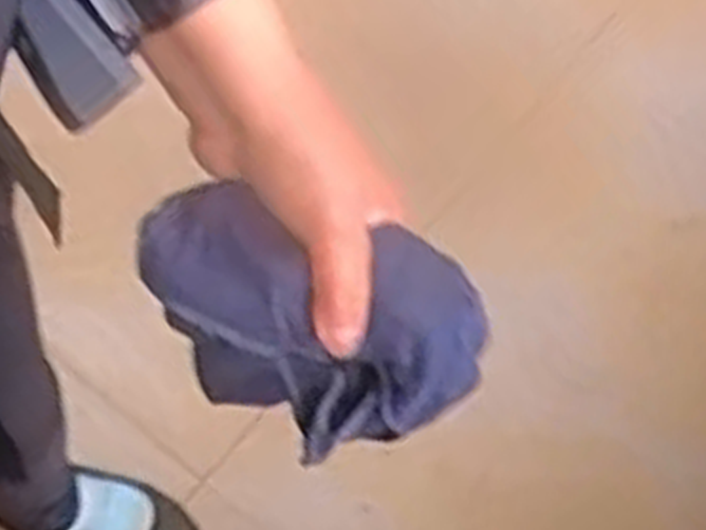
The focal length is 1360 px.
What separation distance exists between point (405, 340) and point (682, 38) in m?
1.276

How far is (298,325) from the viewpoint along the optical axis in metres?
0.554

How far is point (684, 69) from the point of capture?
5.554ft

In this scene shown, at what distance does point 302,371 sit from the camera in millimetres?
597

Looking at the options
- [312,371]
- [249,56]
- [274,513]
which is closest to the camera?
[249,56]

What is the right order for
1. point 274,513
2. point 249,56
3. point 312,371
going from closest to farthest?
point 249,56 < point 312,371 < point 274,513

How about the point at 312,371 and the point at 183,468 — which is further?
the point at 183,468

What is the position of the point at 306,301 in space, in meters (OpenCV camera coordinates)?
(-0.019, 0.015, 0.548)

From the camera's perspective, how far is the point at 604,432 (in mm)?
1402

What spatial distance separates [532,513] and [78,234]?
540 mm

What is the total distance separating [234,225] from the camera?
1.806 ft

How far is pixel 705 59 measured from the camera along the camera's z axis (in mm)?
1714

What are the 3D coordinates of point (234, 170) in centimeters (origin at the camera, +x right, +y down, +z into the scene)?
(-4.8, -3.8, 55.1)

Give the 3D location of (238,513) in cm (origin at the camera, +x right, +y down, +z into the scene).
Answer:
(-11.4, 24.6, 133.6)

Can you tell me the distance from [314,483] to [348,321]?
0.814 meters

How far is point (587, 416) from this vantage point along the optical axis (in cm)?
140.5

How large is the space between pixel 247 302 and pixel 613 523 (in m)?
0.910

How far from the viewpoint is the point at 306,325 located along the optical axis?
21.82 inches

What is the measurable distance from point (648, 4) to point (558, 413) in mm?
635

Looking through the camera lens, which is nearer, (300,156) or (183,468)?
(300,156)

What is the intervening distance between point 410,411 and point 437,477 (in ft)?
2.579

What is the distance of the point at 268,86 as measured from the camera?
1.729ft
